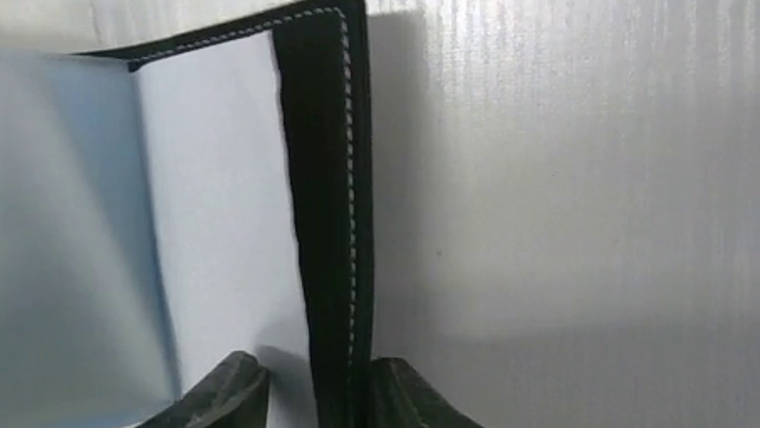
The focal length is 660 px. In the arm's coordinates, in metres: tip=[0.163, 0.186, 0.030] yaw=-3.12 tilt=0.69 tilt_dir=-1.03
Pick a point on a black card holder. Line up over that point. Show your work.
Black card holder: pixel (321, 32)
Going straight down, the gripper lands at: (315, 369)
Gap right in the image ≈ 0.004 m
Gap up in the image ≈ 0.071 m
Image right, in the arm's axes = (cos(yaw), sin(yaw)) = (cos(-3.12), sin(-3.12)) = (-1.000, -0.022)
Image up, in the arm's axes = (-sin(yaw), cos(yaw)) = (0.022, -1.000)
Move = gap right * image right + gap up * image up = 0.004 * (-1.000, -0.022) + 0.071 * (0.022, -1.000) = (-0.002, -0.071) m
Goal = tip + move = (0.163, 0.186) + (-0.002, -0.071) = (0.161, 0.115) m
Length of the move = sqrt((-0.002)^2 + (-0.071)^2) = 0.071 m
Already lined up (within 0.02 m)? 0.071 >= 0.02, so no
